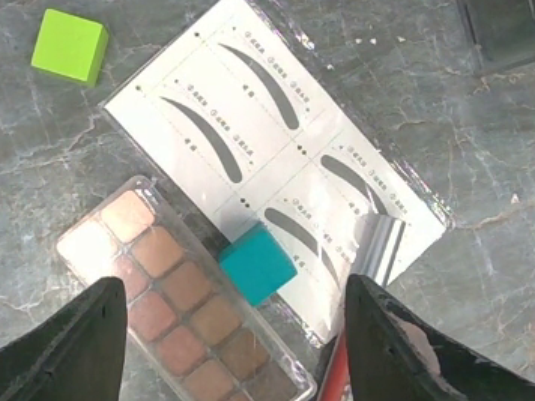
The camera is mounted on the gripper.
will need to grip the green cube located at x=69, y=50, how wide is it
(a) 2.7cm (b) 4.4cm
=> (a)
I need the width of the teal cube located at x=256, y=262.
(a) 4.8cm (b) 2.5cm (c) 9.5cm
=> (b)
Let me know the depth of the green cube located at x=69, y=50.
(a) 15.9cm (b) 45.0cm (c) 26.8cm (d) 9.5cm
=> (c)
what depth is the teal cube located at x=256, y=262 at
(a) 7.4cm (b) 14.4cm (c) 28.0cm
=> (c)
